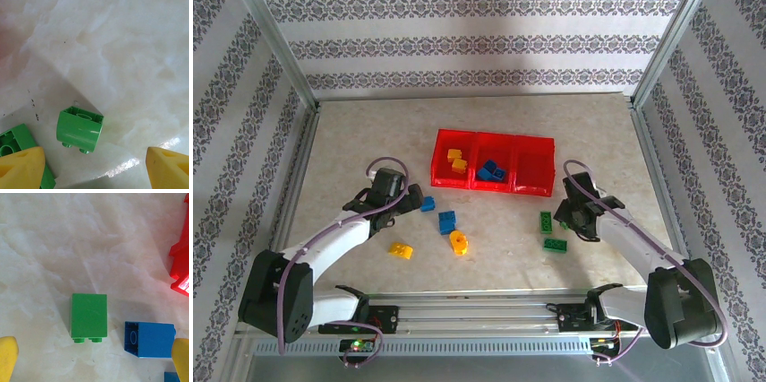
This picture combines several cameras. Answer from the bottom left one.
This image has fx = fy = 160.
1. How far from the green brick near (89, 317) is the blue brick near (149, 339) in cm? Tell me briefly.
Approximately 6.0 centimetres.
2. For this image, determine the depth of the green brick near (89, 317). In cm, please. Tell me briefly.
Looks like 13.5 centimetres.
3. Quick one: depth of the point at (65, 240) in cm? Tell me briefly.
Close to 17.6 centimetres.
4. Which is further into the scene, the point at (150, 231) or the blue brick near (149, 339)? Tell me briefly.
It's the point at (150, 231).
